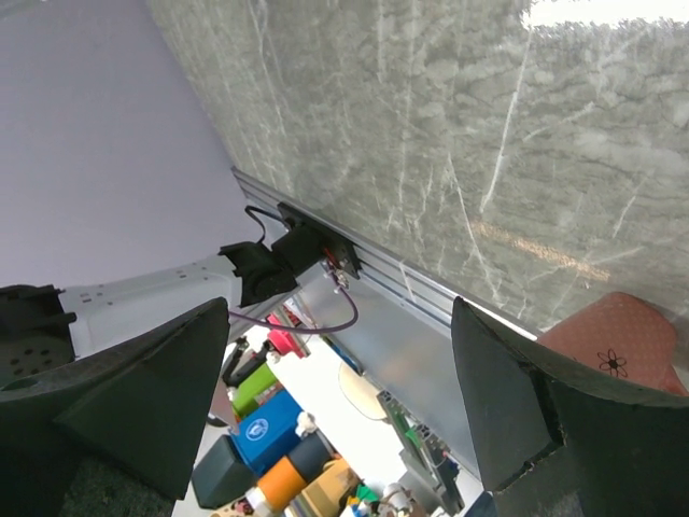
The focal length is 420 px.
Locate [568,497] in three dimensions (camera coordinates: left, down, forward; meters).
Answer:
(-0.036, 0.040, 0.070)

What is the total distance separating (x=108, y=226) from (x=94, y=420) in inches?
30.21

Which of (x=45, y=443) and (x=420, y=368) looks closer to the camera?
(x=45, y=443)

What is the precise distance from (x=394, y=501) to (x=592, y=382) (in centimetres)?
113.3

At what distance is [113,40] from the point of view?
0.640 m

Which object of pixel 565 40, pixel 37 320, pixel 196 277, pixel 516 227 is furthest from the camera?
pixel 196 277

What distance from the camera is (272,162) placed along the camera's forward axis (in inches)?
24.15

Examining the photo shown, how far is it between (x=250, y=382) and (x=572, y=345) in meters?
3.022

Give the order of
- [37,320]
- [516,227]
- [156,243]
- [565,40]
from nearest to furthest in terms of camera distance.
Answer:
[565,40], [516,227], [37,320], [156,243]

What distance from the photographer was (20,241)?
0.668 metres

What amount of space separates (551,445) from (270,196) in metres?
0.687

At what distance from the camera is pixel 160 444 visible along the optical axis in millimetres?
98

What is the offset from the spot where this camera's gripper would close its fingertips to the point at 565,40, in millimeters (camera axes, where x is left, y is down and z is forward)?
(-100, -114, 36)

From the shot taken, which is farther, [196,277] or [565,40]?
[196,277]

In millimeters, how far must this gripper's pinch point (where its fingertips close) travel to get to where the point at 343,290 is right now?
555

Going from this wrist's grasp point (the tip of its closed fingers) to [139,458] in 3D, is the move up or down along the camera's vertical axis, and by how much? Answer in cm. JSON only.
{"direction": "down", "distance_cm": 2.4}

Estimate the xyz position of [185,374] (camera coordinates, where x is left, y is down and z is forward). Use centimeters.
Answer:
(4.4, 3.1, 11.2)

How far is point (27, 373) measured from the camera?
396 millimetres

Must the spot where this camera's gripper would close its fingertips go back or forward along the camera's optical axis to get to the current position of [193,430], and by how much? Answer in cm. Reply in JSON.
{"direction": "back", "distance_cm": 3.2}

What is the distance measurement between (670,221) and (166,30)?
68.7cm

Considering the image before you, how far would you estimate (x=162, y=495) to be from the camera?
99 millimetres

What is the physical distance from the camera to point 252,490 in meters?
2.605

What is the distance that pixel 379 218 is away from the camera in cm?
44.5

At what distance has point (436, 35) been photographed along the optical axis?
23.9 cm

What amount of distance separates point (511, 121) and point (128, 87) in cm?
65.9

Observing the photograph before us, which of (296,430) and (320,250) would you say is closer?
(320,250)

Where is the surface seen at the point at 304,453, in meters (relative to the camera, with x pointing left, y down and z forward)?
(0.309, 1.268, 2.699)
